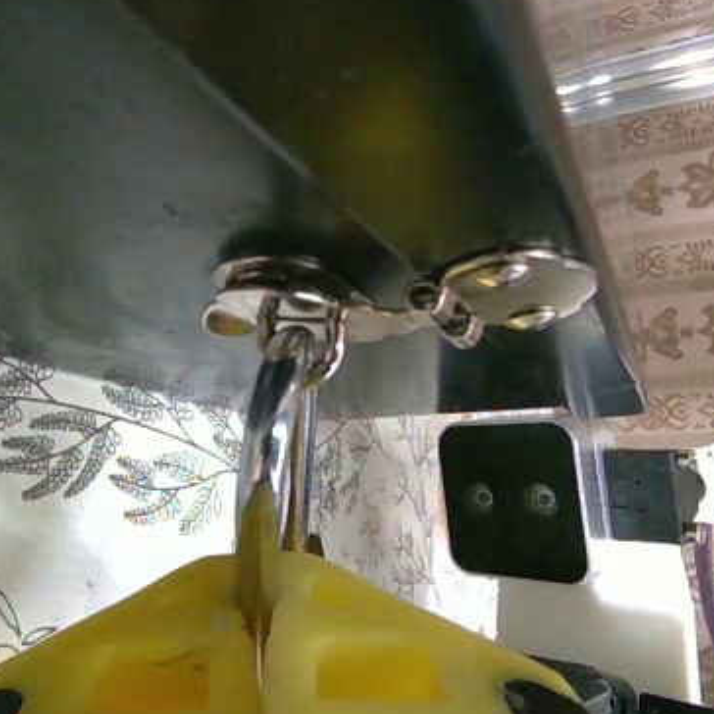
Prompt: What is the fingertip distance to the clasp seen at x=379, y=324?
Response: 0.037 meters

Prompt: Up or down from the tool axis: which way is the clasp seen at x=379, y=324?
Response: up

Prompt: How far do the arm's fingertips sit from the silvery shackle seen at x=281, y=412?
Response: 0.026 meters

